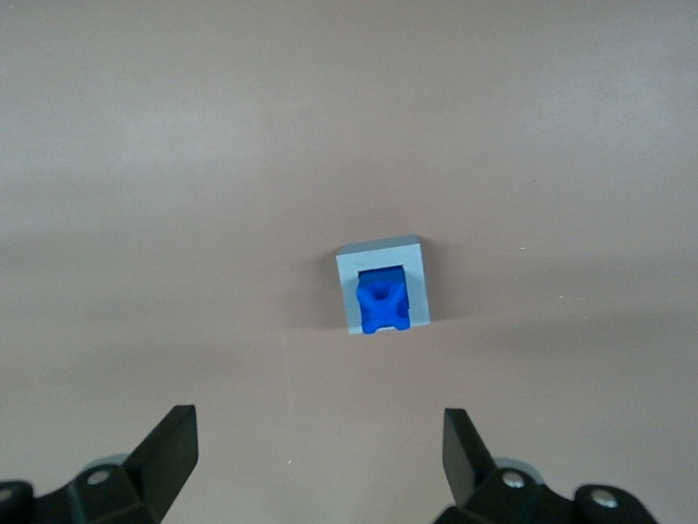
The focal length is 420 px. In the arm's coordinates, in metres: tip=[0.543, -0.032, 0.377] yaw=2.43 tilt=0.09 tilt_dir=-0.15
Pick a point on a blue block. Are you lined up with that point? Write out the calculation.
Blue block: pixel (382, 292)
Where the gripper would land: (367, 262)
Offset right in the picture ≈ 0.016 m
Offset up in the picture ≈ -0.020 m
Picture right, in the arm's axes = (cos(yaw), sin(yaw)) = (cos(2.43), sin(2.43)) = (-0.757, 0.653)
Picture up, in the arm's axes = (-sin(yaw), cos(yaw)) = (-0.653, -0.757)
Move = offset right * picture right + offset up * picture up = 0.016 * (-0.757, 0.653) + (-0.020) * (-0.653, -0.757) = (0.001, 0.026) m
Target = tip + move = (0.543, -0.032) + (0.001, 0.026) = (0.544, -0.006) m
Length of the move = sqrt(0.001^2 + 0.026^2) = 0.026 m
Lined up (within 0.02 m)? 0.026 >= 0.02, so no
